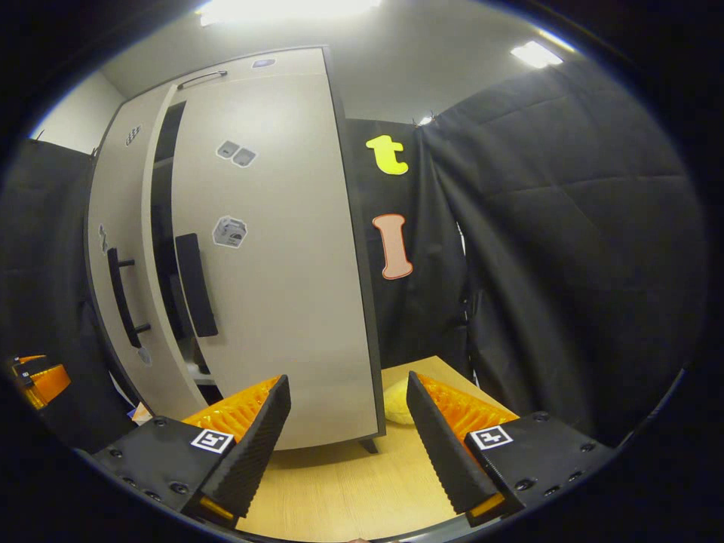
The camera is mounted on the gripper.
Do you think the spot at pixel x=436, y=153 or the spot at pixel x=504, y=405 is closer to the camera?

The spot at pixel x=504, y=405

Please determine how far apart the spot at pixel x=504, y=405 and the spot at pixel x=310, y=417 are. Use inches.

36.5in

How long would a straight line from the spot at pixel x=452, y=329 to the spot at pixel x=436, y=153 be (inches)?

40.3in

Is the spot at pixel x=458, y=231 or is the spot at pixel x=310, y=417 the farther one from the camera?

The spot at pixel x=458, y=231

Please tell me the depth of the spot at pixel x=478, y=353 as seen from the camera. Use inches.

37.7in

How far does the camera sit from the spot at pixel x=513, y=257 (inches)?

31.1in

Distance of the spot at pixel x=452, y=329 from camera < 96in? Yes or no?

Yes

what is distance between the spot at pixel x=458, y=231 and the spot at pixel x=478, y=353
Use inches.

25.9in

